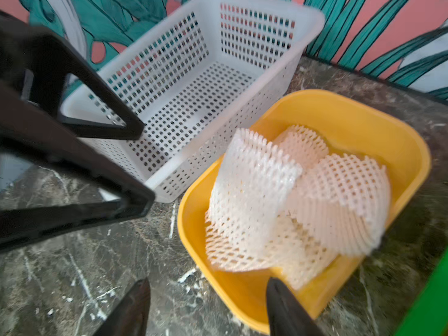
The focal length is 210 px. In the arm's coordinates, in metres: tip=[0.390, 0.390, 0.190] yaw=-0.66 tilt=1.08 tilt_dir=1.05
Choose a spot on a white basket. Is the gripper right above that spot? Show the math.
White basket: pixel (200, 87)
Spot straight below the gripper: (238, 305)
Error right in the image ≈ -0.052 m
Error up in the image ≈ 0.356 m
Image right, in the arm's axes = (cos(yaw), sin(yaw)) = (cos(-0.66), sin(-0.66)) = (0.790, -0.613)
Image up, in the arm's axes = (-sin(yaw), cos(yaw)) = (0.613, 0.790)
Move = error right · image right + error up · image up = -0.052 · (0.790, -0.613) + 0.356 · (0.613, 0.790) = (0.177, 0.313) m
New position = tip + move = (0.390, 0.390) + (0.177, 0.313) = (0.567, 0.703) m
Length of the move = √(0.177² + 0.313²) = 0.360 m
Lined up (within 0.02 m)? 0.360 ≥ 0.02, so no
